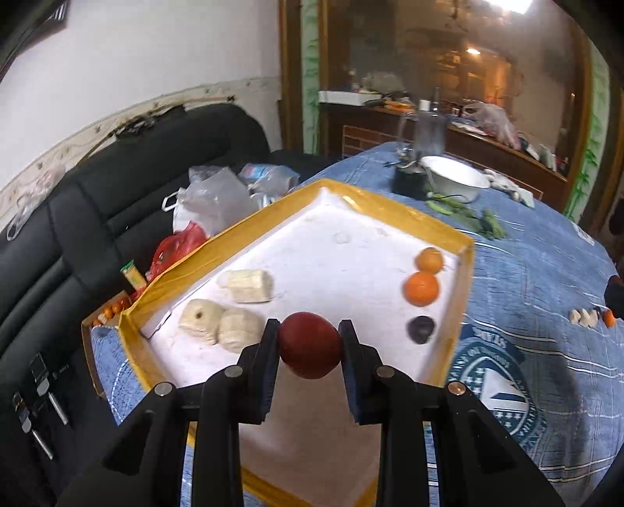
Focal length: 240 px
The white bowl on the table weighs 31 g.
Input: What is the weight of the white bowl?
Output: 31 g
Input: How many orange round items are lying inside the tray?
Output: There are two orange round items lying in the tray.
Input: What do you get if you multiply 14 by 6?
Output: Multiplying 14 by 6 gives 84.
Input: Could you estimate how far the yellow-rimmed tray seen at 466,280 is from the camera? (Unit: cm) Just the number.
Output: 20.7
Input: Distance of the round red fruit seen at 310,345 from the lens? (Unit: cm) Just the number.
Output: 9.8
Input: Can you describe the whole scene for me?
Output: A black gripper is working above a shallow tray with a pale base, which sits on a table covered in blue denim and has a few food-like items in it. A black sofa with plastic bags on it is to the left, and a wooden counter with a large mirror or glass panel stands behind.
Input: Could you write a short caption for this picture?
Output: A black gripper holds a round, dark red item over a yellow-rimmed tray on a denim-covered table.
